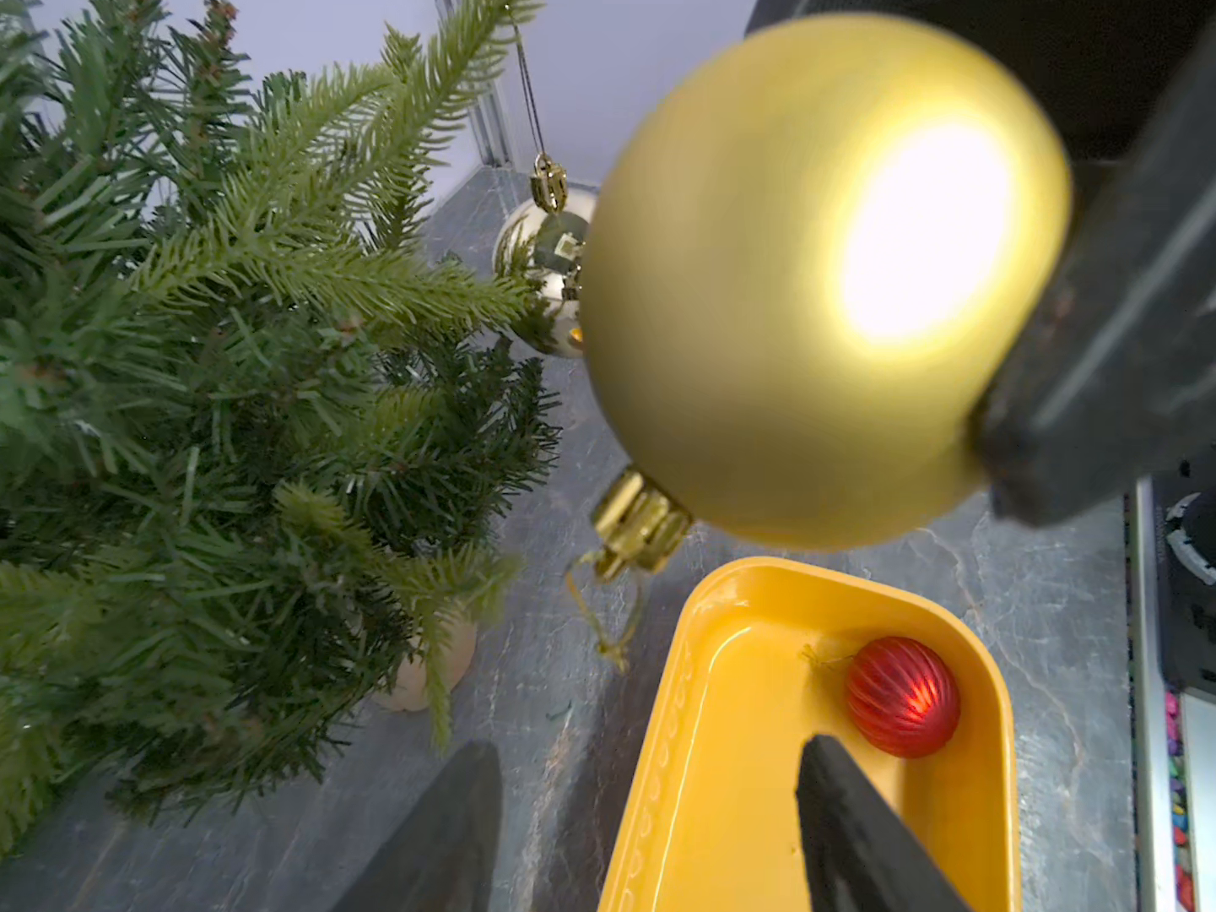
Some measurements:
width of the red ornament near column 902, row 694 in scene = 5 centimeters
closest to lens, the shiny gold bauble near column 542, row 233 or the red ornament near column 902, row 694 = The shiny gold bauble
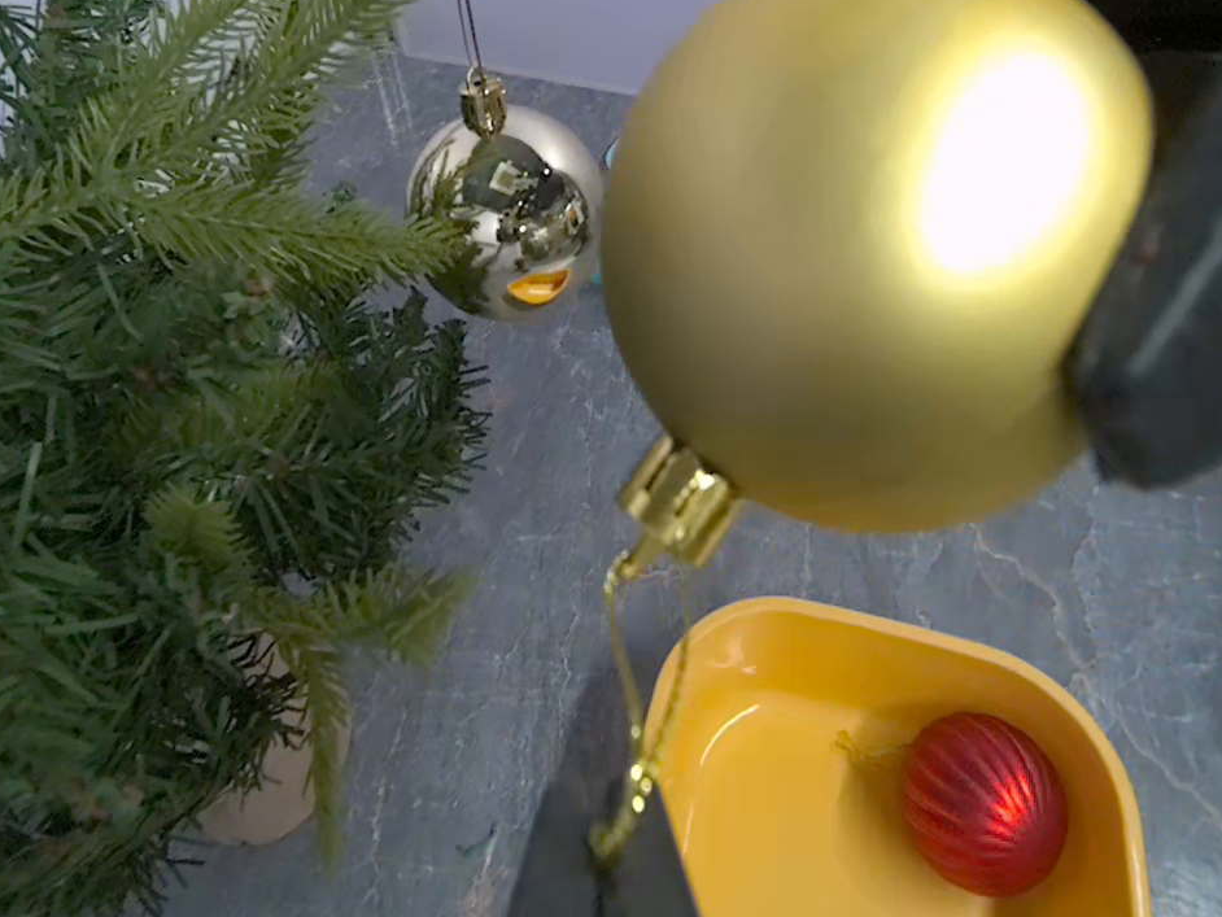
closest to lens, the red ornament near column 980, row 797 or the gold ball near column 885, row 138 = The gold ball
